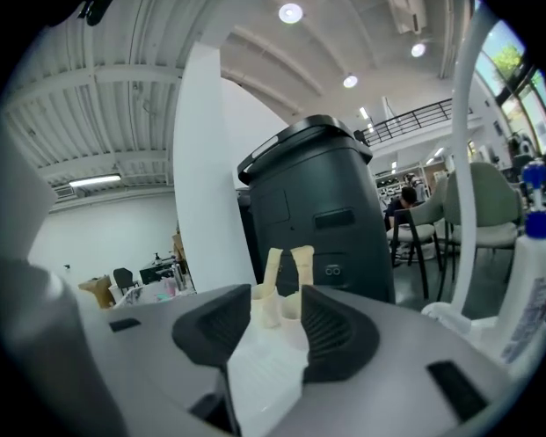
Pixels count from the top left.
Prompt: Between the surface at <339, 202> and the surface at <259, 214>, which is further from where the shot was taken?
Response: The surface at <259, 214>.

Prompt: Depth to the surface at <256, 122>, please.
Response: That's 77.7 in.

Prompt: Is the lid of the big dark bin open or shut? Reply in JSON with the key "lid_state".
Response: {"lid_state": "shut"}

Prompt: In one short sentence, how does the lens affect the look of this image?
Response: The fisheye lens bends straight lines and leaves dark, rounded corners.

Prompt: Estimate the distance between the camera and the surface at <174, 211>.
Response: I'd say 125.4 in.

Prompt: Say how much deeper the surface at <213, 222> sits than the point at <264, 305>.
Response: Around 8.5 in deeper.

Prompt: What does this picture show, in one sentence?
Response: A wide-angle view from a gripper with black ridged fingers shows a large dark bin beside a white pillar in a high-ceilinged workspace, with chairs and a seated person in the background.

